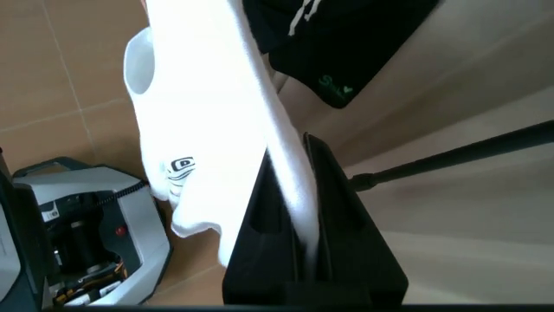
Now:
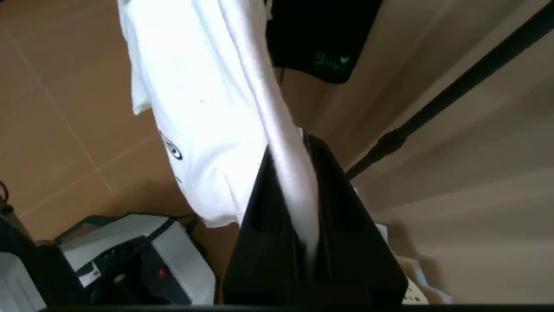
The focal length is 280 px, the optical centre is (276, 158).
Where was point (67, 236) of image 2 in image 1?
[35, 169]
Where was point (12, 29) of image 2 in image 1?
out of view
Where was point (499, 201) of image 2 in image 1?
[439, 253]
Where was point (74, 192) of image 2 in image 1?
[51, 127]
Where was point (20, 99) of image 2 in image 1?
[16, 14]
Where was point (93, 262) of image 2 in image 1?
[54, 202]
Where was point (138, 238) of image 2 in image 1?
[106, 192]
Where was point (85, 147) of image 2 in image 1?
[73, 85]
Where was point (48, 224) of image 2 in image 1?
[15, 150]
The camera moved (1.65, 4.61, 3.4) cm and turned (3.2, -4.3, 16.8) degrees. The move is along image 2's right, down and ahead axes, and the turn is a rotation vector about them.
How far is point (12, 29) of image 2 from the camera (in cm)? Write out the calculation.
Same point in image 1: out of view, so can't triangulate
Estimated depth ~ 118.2 cm
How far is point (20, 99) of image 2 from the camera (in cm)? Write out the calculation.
Same point in image 1: (16, 14)
Lens distortion: too large to triangulate
Estimated depth ~ 110.4 cm
